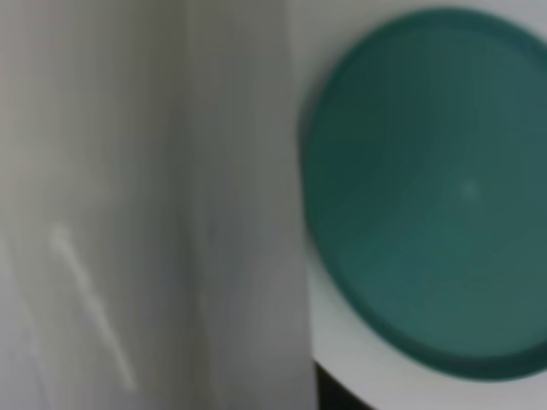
The surface at (341, 81) appears at a camera distance of 32.2 cm.
The plate at (427, 196) sits 32.9 cm from the camera.
The distance between the camera and the surface at (491, 244) comes out to 33.5 cm.
The range from the camera to the surface at (411, 124) is 33.0 cm.
Between the surface at (479, 50) and the plate at (427, 196), the distance is 10.6 cm.
Going straight from the surface at (473, 379) to the surface at (443, 199) covers 11.3 cm.
The range from the camera to the surface at (385, 93) is 32.8 cm.
